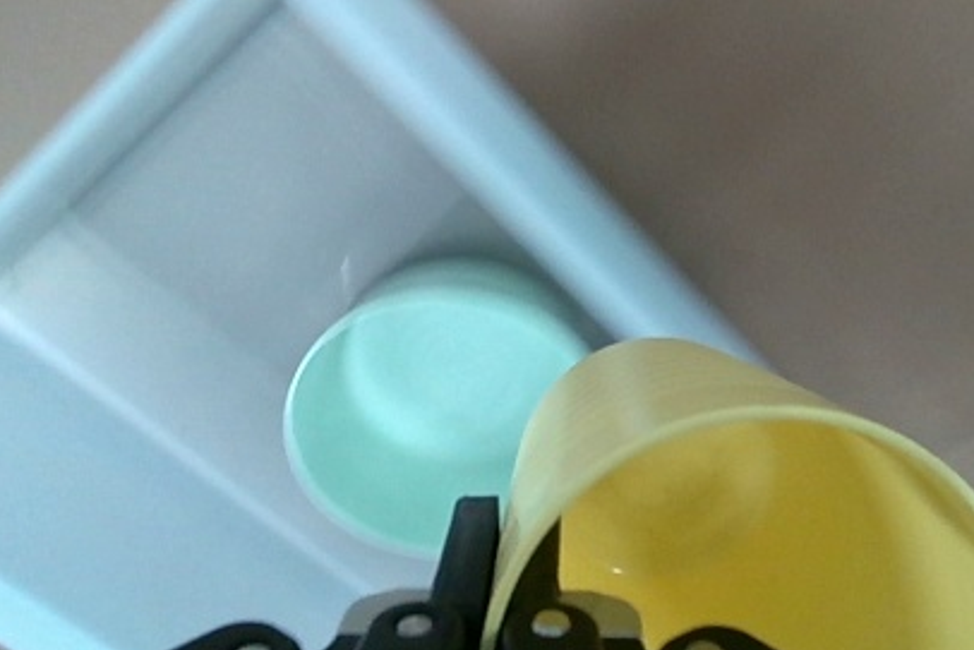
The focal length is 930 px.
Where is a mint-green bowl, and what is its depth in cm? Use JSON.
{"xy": [418, 408], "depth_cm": 39.1}
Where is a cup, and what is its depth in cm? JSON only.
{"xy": [797, 576], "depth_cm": 19.6}
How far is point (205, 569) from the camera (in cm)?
42.5
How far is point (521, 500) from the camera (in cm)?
15.3
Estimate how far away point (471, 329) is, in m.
0.38
